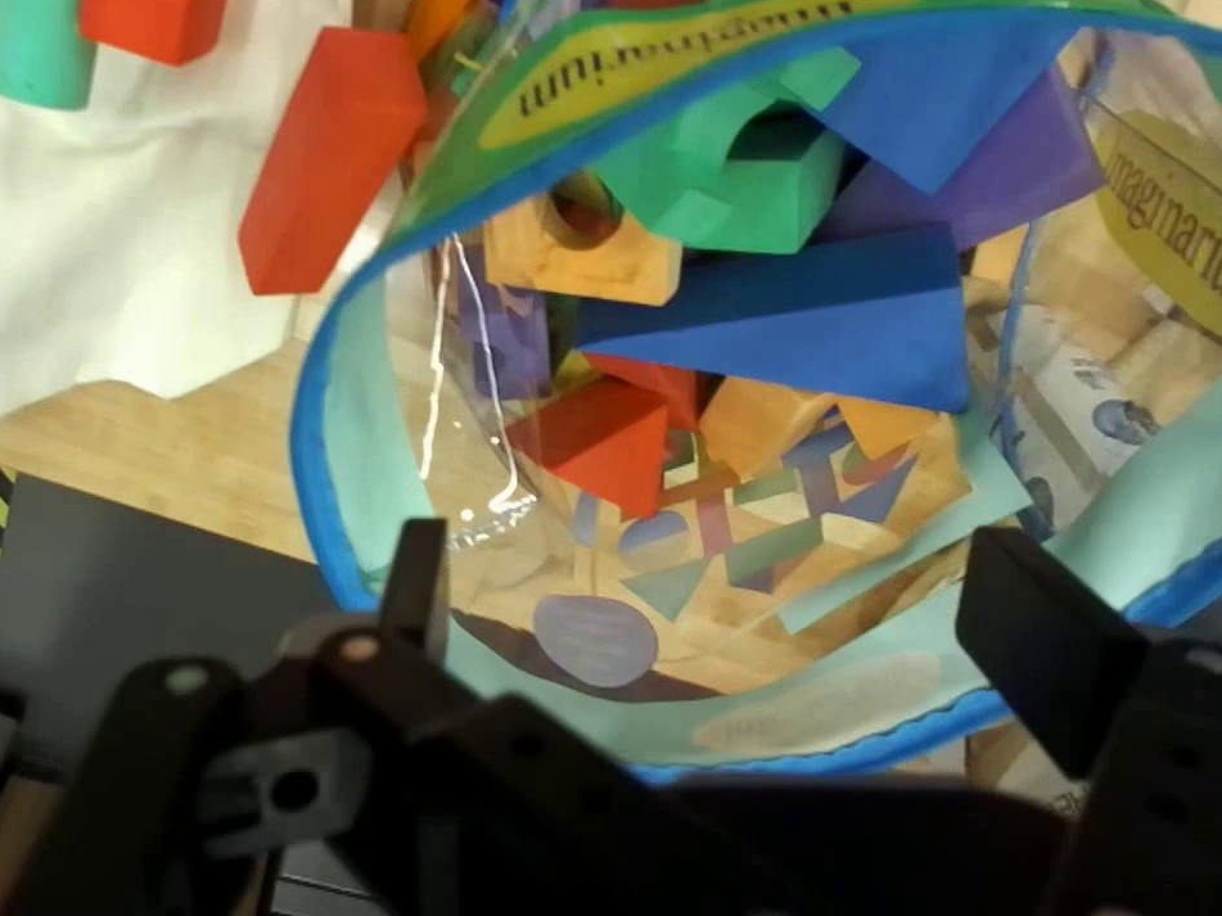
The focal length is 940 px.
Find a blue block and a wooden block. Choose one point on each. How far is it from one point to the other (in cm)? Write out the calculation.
Blue block: at (835, 316), depth ≈ 35.8 cm
Wooden block: at (356, 111), depth ≈ 35.7 cm
Gap in the image plane ≈ 19.8 cm
Depth gap = 35.8 − 35.7 = 0.1 cm
Total distance = √(gap in the image plane² + depth gap²) = √(19.8² + 0.1²) = 19.8 cm
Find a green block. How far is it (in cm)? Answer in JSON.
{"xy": [41, 57], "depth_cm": 35.0}
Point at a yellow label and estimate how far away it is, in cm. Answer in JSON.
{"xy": [1195, 224], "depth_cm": 32.8}
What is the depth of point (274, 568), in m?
2.069
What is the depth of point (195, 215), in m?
0.482
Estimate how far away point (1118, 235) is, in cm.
37.4
